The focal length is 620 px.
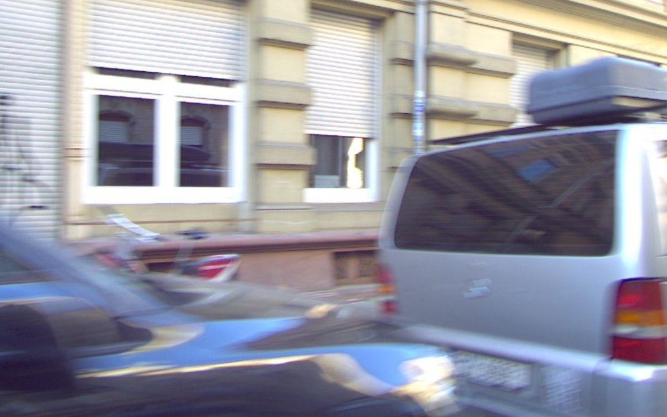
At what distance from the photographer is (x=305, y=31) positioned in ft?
23.0

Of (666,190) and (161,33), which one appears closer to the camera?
(666,190)

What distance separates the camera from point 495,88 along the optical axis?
9.19 metres

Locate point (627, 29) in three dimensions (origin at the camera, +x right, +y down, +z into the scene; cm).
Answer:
(497, -298, 1142)

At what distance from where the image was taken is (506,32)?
9335 mm

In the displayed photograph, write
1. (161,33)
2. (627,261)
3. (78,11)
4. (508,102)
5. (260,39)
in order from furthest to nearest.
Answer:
(508,102) → (260,39) → (161,33) → (78,11) → (627,261)

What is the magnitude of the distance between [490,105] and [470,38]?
36.6 inches

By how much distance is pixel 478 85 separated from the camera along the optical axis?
8.95 m

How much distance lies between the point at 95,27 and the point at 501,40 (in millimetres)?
5847

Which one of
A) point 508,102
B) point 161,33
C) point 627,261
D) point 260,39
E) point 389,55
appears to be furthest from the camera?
point 508,102

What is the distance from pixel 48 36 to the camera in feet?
18.2

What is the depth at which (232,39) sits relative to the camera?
683 cm

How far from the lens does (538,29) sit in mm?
9809

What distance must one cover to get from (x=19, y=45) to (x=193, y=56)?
1.83m

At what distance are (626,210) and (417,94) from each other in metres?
5.30

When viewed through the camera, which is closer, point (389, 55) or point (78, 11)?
point (78, 11)

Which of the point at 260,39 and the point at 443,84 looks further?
the point at 443,84

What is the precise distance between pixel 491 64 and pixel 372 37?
1.90 meters

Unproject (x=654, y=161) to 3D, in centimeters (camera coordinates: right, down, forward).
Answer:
(148, -22, 316)

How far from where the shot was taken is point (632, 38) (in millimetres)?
11542

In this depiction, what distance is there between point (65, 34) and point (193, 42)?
143 cm

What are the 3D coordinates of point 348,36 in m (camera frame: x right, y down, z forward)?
(0.17, -2.12, 7.95)

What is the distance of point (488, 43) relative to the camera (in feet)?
29.7
